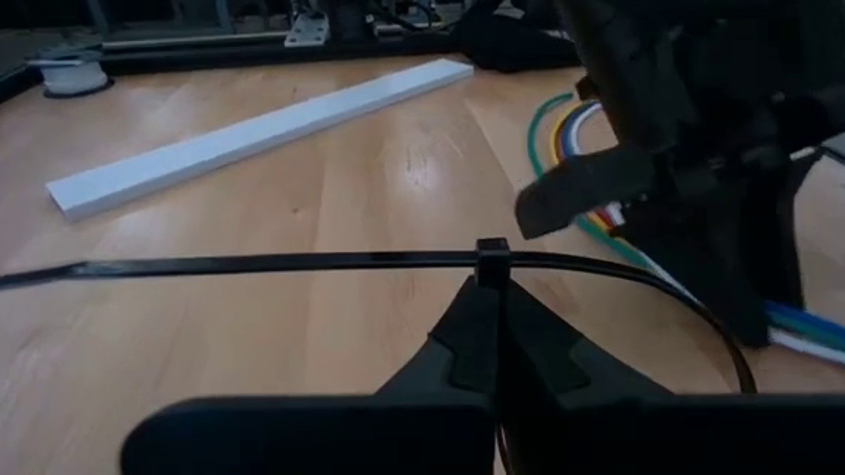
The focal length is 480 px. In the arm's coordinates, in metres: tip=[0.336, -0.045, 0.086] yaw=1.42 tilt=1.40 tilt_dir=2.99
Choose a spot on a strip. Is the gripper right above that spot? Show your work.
Strip: at (96, 189)
Where the gripper would land: (497, 297)
Gap right in the image ≈ -0.252 m
Gap up in the image ≈ 0.197 m
Image right, in the arm's axes = (cos(yaw), sin(yaw)) = (cos(1.42), sin(1.42)) = (0.150, 0.989)
Image up, in the arm's axes = (-sin(yaw), cos(yaw)) = (-0.989, 0.150)
Move = gap right · image right + gap up · image up = -0.252 · (0.150, 0.989) + 0.197 · (-0.989, 0.150) = (-0.233, -0.220) m
New position = tip + move = (0.336, -0.045) + (-0.233, -0.220) = (0.103, -0.265) m
Length of the move = √((-0.233)² + (-0.220)²) = 0.320 m
Lined up (within 0.02 m)? 0.320 ≥ 0.02, so no
